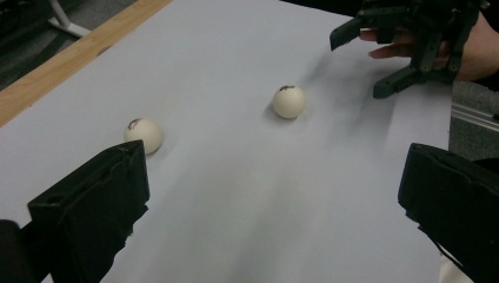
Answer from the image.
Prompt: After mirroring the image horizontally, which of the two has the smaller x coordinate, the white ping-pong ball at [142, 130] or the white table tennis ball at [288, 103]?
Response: The white table tennis ball.

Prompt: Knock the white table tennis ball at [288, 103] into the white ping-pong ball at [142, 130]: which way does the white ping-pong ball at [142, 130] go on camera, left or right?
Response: Left.

